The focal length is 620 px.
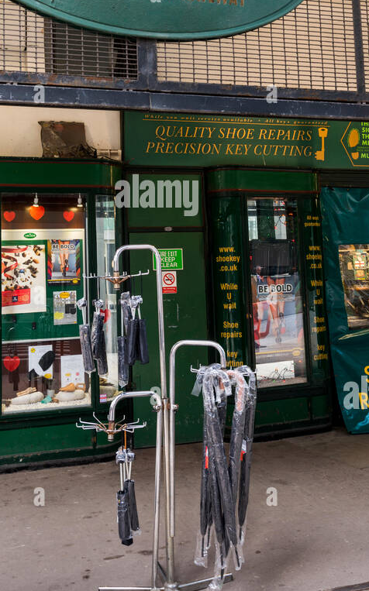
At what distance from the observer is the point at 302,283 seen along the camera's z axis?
748cm

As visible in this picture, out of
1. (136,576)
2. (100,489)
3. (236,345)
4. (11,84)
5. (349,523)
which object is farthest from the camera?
(236,345)

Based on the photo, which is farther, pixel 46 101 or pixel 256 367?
pixel 256 367

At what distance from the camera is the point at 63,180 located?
20.7 ft

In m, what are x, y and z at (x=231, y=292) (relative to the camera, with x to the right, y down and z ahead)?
(0.53, -0.05, 7.10)

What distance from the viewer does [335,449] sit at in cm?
685

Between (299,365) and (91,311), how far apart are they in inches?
109

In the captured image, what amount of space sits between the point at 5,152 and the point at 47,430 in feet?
9.66

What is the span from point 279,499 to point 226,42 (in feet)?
12.3

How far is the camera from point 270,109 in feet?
11.5

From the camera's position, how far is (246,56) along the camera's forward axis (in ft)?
12.0

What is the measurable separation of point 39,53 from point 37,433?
3.86m

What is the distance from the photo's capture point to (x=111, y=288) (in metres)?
6.78

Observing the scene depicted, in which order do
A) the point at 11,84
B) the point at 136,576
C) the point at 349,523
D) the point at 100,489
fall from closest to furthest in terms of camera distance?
the point at 11,84 → the point at 136,576 → the point at 349,523 → the point at 100,489

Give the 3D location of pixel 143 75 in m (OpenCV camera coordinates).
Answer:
(-0.23, -1.22, 3.32)

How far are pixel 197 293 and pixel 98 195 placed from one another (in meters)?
1.64

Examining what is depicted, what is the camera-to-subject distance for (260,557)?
4.31 metres

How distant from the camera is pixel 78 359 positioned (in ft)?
21.9

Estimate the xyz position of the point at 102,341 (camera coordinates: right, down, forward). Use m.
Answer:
(-0.58, 0.32, 4.39)

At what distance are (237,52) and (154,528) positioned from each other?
4.08 m

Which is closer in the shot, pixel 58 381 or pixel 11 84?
pixel 11 84

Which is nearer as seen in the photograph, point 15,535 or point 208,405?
point 208,405

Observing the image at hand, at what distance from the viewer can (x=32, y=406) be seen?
20.9 feet
